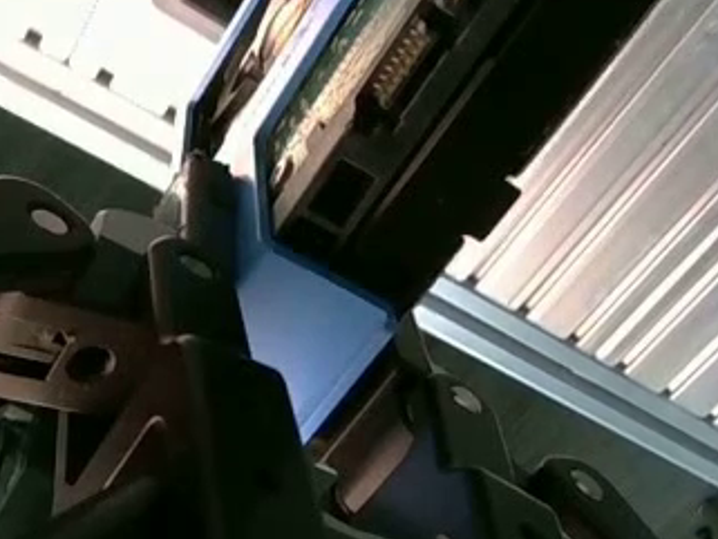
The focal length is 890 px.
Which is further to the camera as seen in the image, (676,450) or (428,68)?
(676,450)

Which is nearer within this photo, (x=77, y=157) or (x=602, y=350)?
(x=602, y=350)

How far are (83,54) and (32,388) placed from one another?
372 mm

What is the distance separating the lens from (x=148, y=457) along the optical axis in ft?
0.294

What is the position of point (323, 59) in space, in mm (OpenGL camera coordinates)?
(-6, 35, -152)

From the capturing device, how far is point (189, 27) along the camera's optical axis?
1.420 feet

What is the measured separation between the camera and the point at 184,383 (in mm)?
89

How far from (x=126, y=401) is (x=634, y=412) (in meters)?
0.536

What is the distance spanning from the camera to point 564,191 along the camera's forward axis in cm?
51.4

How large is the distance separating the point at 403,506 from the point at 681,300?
0.482 metres

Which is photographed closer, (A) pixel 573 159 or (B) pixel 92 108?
(B) pixel 92 108

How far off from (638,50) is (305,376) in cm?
39.7

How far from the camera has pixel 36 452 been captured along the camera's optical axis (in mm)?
1123

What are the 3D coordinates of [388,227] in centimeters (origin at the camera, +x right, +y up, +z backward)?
(0.4, 0.6, -12.6)

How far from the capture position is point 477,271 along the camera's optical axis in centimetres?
53.2

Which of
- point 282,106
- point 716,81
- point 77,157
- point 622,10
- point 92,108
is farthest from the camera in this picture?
point 77,157

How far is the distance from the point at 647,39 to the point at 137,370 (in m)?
0.428

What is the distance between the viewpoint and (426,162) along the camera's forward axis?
0.122 metres

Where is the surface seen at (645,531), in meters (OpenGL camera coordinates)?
(0.038, -0.035, -0.124)

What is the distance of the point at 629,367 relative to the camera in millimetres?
579

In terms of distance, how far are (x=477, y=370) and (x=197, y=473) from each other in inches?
59.69

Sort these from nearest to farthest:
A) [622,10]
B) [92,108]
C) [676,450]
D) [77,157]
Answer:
1. [622,10]
2. [92,108]
3. [676,450]
4. [77,157]

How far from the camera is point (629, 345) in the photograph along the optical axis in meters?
0.572
